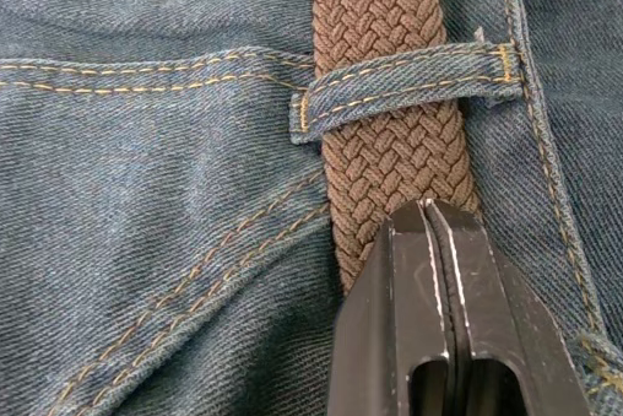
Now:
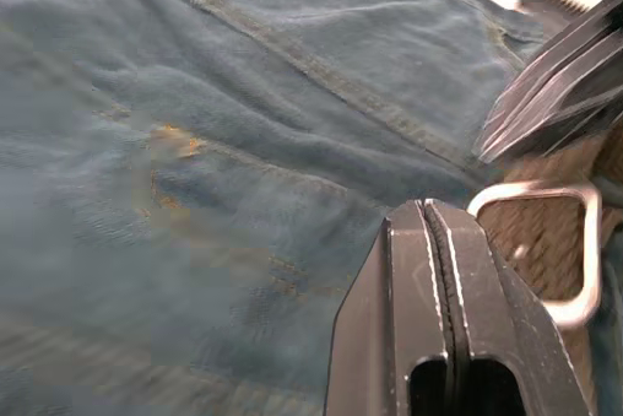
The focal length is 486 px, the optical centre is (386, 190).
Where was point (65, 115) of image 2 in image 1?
out of view
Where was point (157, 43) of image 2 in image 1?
out of view
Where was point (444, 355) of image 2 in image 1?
on the gripper
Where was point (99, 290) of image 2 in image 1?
out of view
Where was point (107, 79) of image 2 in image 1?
out of view
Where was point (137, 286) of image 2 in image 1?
out of view
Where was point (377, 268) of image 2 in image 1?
on the gripper
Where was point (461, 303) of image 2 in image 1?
on the gripper
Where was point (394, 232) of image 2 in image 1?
on the gripper
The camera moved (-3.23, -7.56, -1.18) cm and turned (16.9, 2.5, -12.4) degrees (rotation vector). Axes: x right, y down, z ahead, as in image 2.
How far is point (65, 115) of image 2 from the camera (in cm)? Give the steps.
Same point in image 1: out of view, so can't triangulate
Depth by eye ≈ 16.6 cm
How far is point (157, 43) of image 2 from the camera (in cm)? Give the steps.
Same point in image 1: out of view, so can't triangulate
Depth by eye ≈ 20.9 cm
